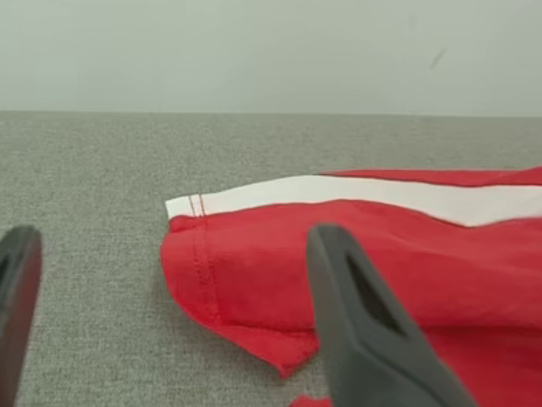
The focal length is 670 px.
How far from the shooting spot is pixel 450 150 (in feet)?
1.42

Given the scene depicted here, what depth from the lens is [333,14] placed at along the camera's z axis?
61.7 centimetres

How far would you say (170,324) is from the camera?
0.824 ft

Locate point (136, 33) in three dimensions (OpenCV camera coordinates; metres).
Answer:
(-0.121, -0.151, 0.584)

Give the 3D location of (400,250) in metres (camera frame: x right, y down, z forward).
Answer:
(0.045, 0.017, 0.248)

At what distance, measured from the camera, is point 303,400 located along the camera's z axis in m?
0.20

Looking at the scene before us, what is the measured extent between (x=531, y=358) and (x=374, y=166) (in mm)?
172

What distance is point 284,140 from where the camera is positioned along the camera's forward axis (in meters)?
0.41

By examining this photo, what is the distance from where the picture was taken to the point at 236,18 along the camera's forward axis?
599mm

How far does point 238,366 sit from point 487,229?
0.462 ft

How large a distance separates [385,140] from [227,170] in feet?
0.38

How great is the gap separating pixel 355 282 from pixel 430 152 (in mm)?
338

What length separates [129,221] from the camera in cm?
30.8

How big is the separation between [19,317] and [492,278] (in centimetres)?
19.1

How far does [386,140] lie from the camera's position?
1.414ft

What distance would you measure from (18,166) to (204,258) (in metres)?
0.16

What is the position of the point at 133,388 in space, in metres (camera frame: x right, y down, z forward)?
(-0.048, 0.064, 0.223)

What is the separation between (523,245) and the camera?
0.30 meters
